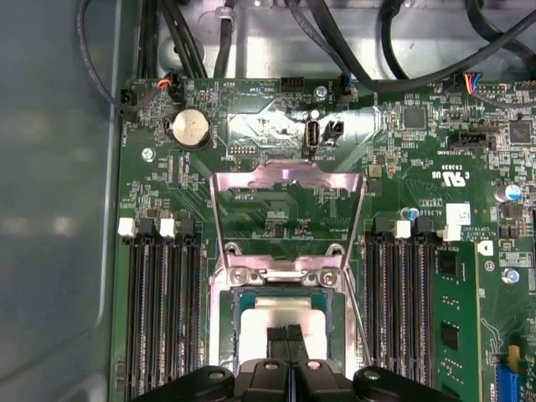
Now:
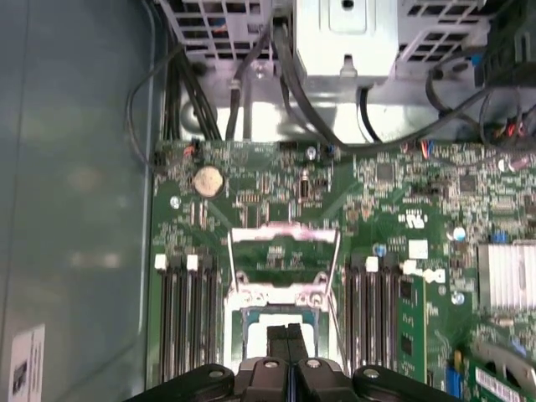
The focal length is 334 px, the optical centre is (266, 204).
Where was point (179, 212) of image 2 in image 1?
[154, 167]
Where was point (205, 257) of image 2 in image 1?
[185, 222]
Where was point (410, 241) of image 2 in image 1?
[448, 204]
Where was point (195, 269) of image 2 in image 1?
[171, 236]
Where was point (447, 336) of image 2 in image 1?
[497, 325]
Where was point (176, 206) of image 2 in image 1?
[149, 160]
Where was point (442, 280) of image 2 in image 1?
[490, 254]
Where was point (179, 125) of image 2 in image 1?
[157, 63]
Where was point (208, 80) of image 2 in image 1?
[194, 11]
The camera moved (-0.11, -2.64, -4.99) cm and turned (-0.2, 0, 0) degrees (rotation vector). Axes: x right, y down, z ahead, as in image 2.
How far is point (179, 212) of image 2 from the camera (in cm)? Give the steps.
Same point in image 1: (154, 167)
Lens distortion: small
Without the rotation = (154, 167) rotated by (0.2, 0, 0) degrees = (154, 166)
Shift in y = 166 - 212 = -46 px
Pixels from centre = 166 - 204 = -38 px
Depth = (focal length × move down - pixels from centre × move ahead) / shift = (334 × (-2.64) - (-38) × (-4.99)) / (-46) = (-881.76 - 189.62) / (-46) = -1071.38 / (-46) = 23.3 cm
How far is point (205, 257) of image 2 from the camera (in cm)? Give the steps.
Same point in image 1: (185, 222)
Lens distortion: small
Without the rotation = (185, 222) rotated by (0.2, 0, 0) degrees = (185, 221)
Shift in y = 221 - 257 = -36 px
Pixels from centre = 221 - 204 = 17 px
Depth = (focal length × move down - pixels from centre × move ahead) / shift = (334 × (-2.64) - 17 × (-4.99)) / (-36) = (-881.76 - (-84.83)) / (-36) = -796.93 / (-36) = 22.1 cm
